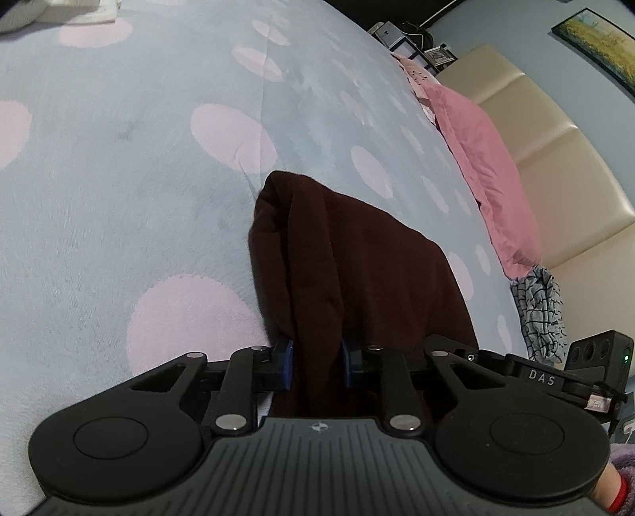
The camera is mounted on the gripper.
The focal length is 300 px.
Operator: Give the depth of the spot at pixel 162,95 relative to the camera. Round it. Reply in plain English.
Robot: The range from the camera to the spot at pixel 162,95 is 16cm.
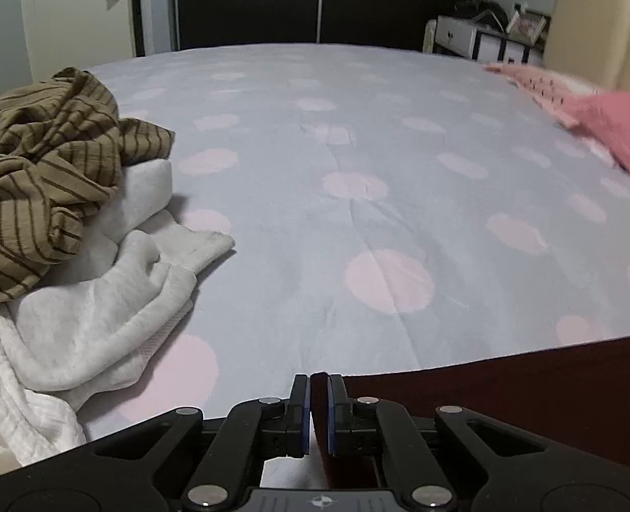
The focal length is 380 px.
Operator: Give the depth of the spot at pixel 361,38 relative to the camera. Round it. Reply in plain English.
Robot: The range from the camera to the spot at pixel 361,38 is 193cm.
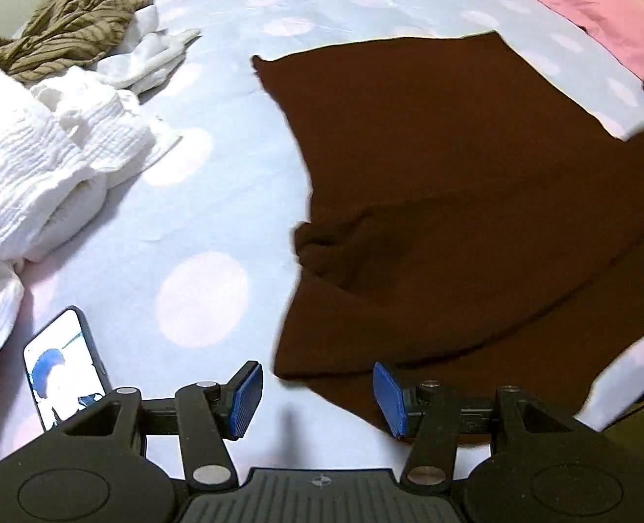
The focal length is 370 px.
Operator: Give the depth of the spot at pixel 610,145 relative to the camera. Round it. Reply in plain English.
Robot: The range from the camera to the spot at pixel 610,145 is 30cm.
